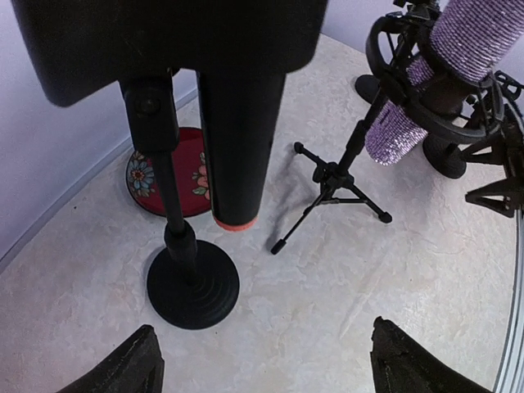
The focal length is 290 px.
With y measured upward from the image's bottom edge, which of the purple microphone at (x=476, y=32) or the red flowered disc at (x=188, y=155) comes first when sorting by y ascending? the red flowered disc
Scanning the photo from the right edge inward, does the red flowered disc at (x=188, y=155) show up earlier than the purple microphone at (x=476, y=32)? no
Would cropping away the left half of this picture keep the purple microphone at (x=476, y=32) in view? yes
